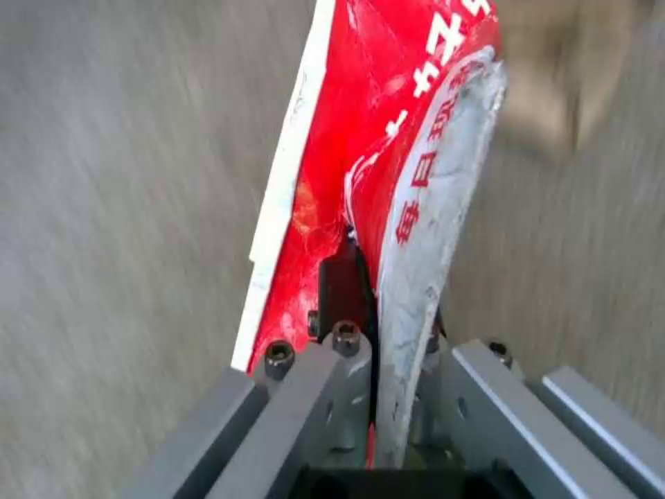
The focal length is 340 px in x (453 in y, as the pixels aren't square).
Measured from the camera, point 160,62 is 279 mm away.
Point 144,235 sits 253 mm from the camera.
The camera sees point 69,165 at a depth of 282 mm.
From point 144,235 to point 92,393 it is 92 mm.
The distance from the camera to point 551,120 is 183 mm.
